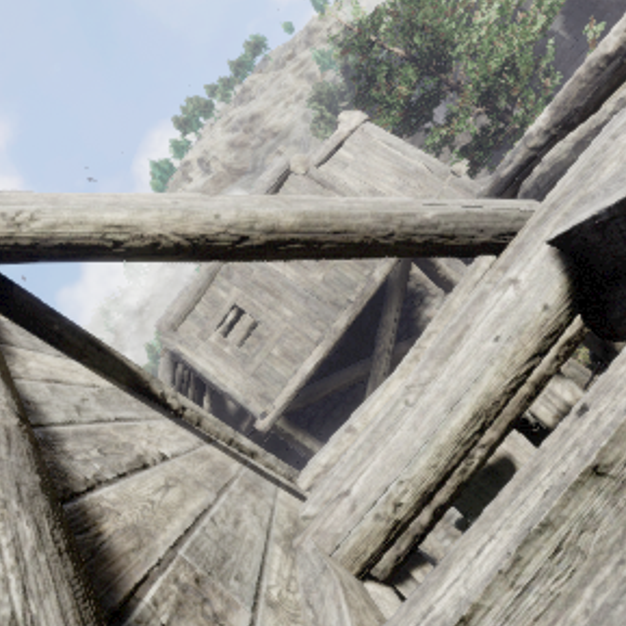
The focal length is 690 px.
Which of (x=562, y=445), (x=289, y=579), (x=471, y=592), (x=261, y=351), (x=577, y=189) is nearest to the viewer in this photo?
(x=471, y=592)

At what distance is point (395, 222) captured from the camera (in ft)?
18.0

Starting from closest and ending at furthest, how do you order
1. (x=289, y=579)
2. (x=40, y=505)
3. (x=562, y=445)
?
(x=40, y=505) → (x=562, y=445) → (x=289, y=579)

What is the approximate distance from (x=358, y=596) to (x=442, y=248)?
344 cm

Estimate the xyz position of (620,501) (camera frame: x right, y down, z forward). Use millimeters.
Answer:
(674, 433, 1645)

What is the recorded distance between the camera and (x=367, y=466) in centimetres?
395

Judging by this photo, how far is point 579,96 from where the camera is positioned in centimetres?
821

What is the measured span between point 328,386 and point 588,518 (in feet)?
44.2

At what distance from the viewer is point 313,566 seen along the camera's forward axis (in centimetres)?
321

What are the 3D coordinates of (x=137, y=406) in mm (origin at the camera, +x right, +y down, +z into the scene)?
(-1277, 673, 4839)

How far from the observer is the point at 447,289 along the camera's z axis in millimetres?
15780

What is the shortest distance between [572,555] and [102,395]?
324 centimetres

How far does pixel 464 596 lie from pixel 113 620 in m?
0.83

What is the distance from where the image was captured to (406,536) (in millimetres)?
5334

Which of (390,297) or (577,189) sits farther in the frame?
(390,297)

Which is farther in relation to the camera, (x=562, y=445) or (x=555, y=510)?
(x=562, y=445)

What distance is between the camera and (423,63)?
19820 mm

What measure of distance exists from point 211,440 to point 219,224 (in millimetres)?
2082

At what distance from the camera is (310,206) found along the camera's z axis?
5.21 m

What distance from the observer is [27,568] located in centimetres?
80

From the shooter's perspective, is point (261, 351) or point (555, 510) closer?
point (555, 510)

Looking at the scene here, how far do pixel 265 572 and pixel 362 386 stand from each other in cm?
1371

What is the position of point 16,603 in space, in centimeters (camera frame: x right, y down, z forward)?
(-34, 33, 71)
